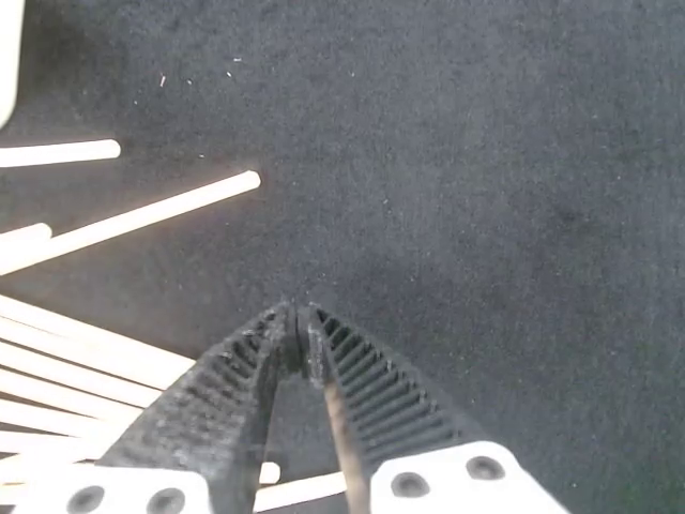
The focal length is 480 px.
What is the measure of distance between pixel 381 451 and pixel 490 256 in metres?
0.09

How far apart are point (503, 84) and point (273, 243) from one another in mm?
96

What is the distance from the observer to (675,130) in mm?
169

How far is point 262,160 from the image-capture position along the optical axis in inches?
6.38

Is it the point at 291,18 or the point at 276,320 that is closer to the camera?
the point at 276,320

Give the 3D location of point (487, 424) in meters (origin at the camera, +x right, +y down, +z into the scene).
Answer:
(0.049, 0.056, 0.157)

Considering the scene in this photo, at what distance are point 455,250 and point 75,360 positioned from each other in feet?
0.41

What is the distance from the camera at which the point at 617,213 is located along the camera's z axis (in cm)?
16.5

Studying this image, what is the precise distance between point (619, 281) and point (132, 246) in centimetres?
16.1

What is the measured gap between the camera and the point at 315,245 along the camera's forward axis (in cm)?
16.0

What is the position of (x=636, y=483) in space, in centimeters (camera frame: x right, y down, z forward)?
(9.7, 7.5, 15.7)

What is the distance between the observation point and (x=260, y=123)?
0.16m

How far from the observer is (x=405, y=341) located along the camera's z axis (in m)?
0.16

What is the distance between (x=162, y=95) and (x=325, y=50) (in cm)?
5.7

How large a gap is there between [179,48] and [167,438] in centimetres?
13.0

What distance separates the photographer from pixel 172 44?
0.17 metres

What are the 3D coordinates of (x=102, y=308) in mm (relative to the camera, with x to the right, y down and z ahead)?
(-75, 19, 155)

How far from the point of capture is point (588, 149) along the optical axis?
0.548 feet

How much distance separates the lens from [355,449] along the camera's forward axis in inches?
3.41

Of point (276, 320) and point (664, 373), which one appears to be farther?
point (664, 373)
